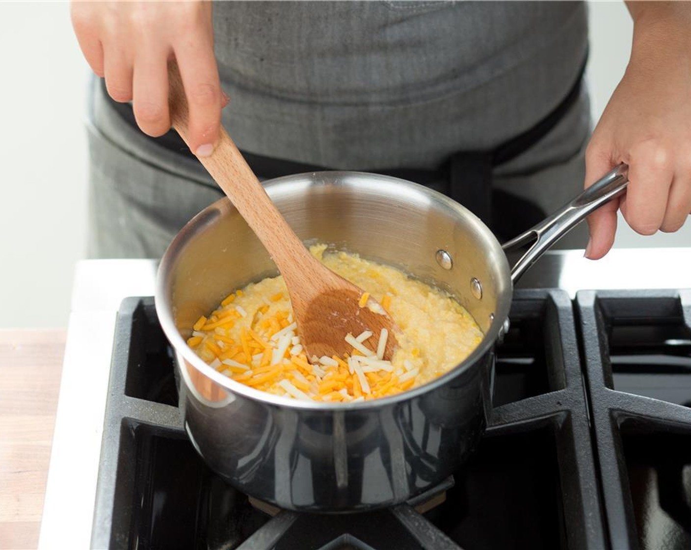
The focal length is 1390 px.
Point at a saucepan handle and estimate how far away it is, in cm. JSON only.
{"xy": [567, 218], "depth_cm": 75.3}
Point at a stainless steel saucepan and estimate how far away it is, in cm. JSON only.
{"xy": [373, 427], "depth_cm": 65.4}
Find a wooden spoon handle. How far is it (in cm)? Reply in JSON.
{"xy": [242, 188], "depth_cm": 73.2}
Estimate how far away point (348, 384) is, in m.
0.725
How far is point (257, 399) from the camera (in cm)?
64.2
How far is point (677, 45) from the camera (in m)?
0.821
